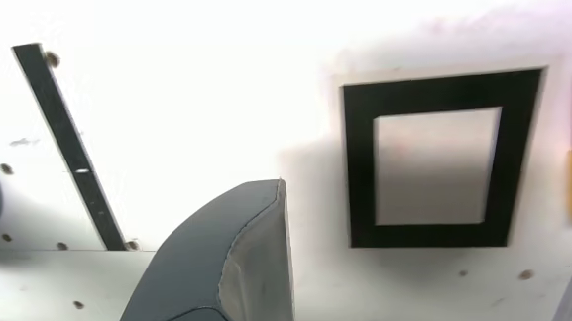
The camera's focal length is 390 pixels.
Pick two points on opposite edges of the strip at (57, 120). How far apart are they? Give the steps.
Real size ~ 14.8 cm
Endpoints: (25, 45), (114, 249)
Size in the image = sqrt((114 - 25)**2 + (249 - 45)**2) = 223 px
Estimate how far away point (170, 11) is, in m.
0.201
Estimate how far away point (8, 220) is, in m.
0.305
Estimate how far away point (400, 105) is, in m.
0.205
